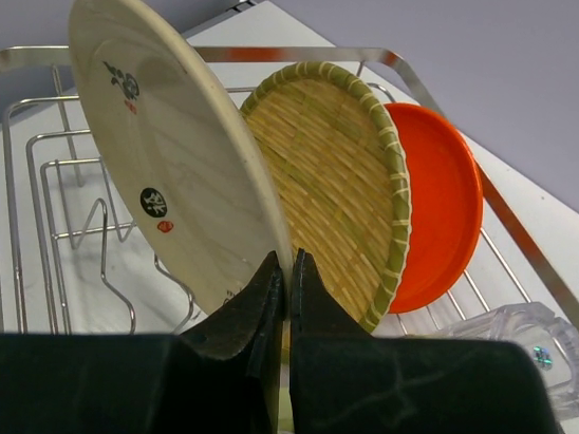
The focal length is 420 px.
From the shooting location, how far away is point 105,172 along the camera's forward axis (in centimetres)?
34.5

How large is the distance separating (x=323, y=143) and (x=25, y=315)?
21.8 cm

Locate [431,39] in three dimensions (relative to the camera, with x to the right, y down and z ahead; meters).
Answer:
(0.165, -0.206, 0.470)

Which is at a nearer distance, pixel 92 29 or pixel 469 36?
pixel 92 29

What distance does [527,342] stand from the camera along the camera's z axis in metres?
0.228

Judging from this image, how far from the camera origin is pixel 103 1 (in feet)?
0.447

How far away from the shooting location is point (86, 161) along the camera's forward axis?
12.73 inches

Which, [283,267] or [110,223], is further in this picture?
[110,223]

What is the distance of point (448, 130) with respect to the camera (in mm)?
260

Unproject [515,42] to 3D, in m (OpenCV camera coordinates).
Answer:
(0.239, -0.184, 0.424)

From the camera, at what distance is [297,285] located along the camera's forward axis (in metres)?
0.108

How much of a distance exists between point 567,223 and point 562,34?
0.709 ft

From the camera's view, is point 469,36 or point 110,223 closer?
point 110,223

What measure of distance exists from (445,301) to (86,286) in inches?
11.53

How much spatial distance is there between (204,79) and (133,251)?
234mm

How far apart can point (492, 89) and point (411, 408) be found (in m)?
0.516

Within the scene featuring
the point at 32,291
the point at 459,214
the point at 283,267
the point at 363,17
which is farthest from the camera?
the point at 363,17

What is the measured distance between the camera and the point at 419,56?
1.606 ft

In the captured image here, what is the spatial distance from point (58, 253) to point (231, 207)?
191mm

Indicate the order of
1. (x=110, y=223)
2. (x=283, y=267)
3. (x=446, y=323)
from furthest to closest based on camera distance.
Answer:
(x=446, y=323), (x=110, y=223), (x=283, y=267)

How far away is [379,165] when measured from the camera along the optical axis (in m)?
0.195

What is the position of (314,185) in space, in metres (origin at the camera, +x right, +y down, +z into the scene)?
(0.015, -0.019, 0.246)

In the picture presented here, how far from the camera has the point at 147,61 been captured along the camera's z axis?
0.155m
